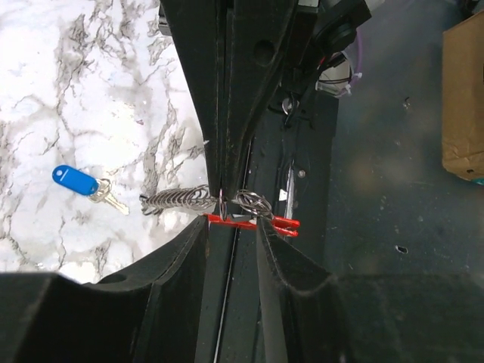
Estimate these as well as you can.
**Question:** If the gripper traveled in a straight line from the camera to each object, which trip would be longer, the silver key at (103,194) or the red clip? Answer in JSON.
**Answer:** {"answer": "the silver key"}

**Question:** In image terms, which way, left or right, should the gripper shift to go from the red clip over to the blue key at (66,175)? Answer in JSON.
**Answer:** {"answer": "left"}

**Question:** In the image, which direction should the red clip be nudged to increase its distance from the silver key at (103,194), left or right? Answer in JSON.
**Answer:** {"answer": "right"}

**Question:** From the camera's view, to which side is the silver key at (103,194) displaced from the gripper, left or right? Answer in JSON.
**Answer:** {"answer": "left"}

